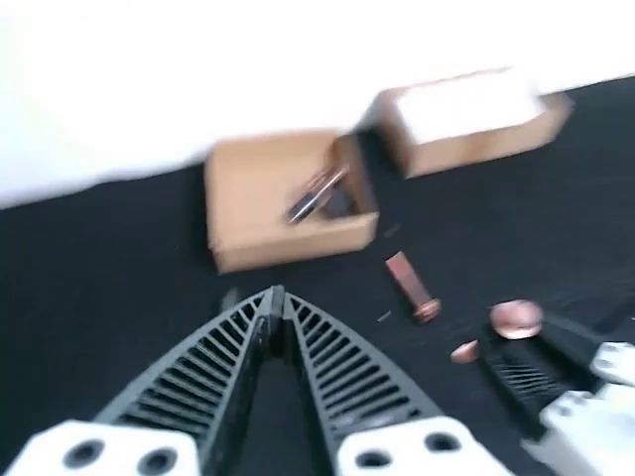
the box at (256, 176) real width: 18cm
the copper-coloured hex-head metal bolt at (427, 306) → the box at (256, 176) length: 24cm
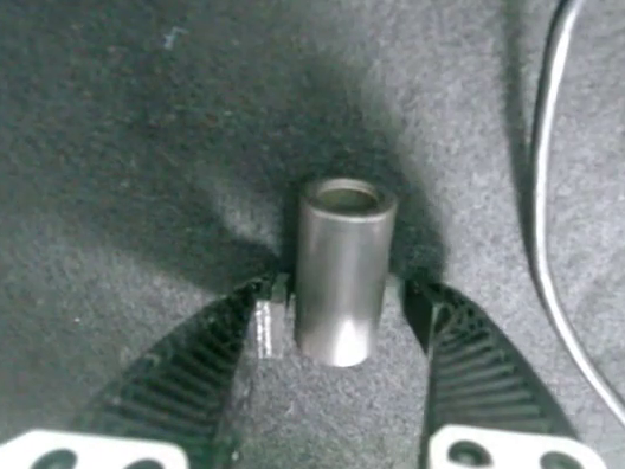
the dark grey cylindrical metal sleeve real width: 2cm
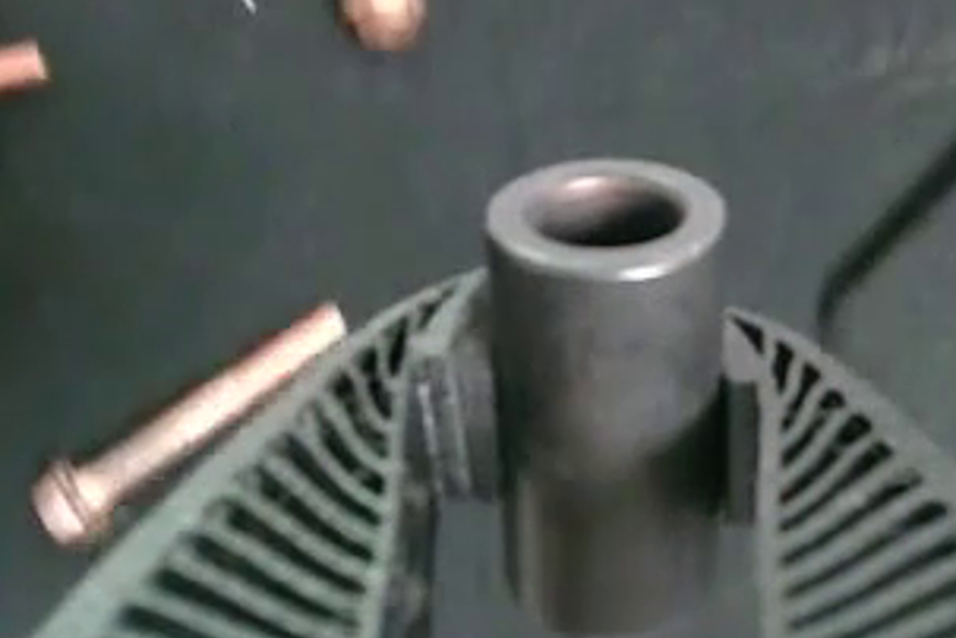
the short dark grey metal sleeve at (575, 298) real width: 2cm
